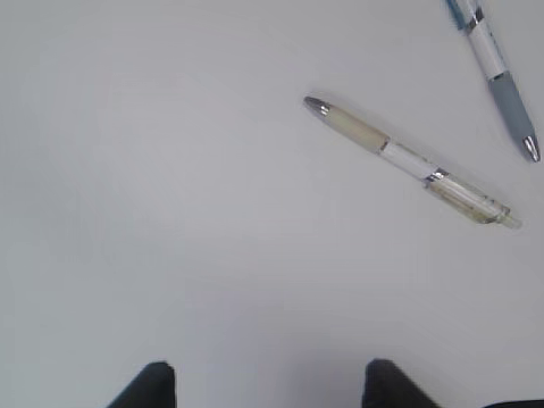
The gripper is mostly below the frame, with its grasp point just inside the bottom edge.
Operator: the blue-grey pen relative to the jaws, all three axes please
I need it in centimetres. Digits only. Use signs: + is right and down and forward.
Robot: (13.2, -5.6, 24.6)
